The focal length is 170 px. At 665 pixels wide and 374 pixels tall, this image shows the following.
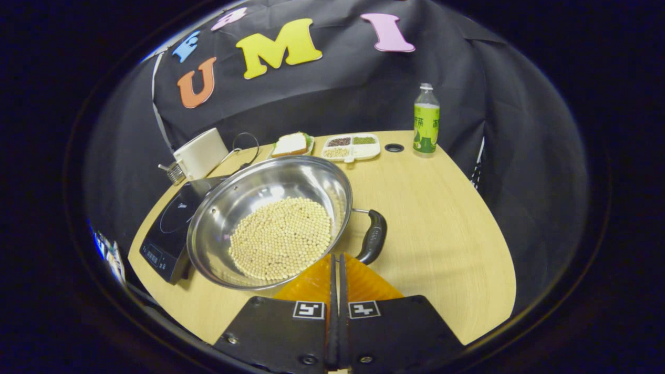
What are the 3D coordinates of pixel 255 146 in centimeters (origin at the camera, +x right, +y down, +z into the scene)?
(-38.0, -22.7, 74.7)

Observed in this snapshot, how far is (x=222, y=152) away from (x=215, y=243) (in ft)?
1.922

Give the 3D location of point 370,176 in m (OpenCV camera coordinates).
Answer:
(0.083, -0.027, 0.362)

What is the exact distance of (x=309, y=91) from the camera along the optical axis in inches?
23.40

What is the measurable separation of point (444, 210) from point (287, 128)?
70.0cm

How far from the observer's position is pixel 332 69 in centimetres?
52.3

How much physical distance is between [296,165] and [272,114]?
508 millimetres

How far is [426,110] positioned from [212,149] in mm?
771

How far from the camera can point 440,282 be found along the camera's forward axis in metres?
0.149

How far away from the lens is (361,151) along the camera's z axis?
1.443ft

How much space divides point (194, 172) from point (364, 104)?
0.753m

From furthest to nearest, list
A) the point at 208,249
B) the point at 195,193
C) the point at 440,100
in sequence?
the point at 440,100, the point at 195,193, the point at 208,249

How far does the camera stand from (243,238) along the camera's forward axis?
0.827 ft

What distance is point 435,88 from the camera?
49.4 cm

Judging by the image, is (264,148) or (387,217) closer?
(387,217)

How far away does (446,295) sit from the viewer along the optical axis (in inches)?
5.11

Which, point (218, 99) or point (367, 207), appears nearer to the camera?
point (367, 207)

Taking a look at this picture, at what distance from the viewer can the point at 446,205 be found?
25.0 centimetres

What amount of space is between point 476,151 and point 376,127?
0.567 metres

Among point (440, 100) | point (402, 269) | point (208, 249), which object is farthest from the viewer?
point (440, 100)

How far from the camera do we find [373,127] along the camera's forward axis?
682 mm

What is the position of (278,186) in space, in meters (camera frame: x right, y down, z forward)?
(-0.109, -0.001, 0.330)
